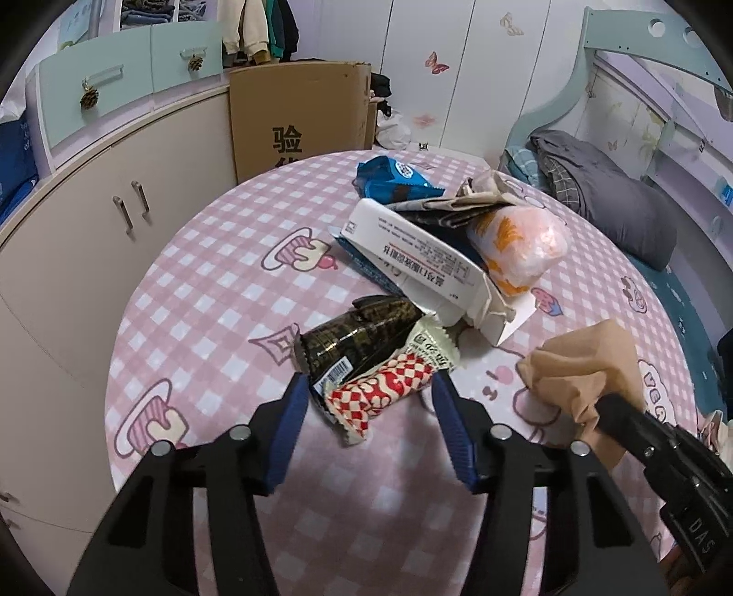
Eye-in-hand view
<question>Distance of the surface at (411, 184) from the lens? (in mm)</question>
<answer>around 227 mm</answer>
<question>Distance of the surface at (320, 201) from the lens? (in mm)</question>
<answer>around 248 mm</answer>
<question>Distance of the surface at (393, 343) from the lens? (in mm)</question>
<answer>around 143 mm</answer>
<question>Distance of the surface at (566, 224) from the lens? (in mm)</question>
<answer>around 297 mm</answer>
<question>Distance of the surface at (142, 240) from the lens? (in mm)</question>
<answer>around 533 mm</answer>
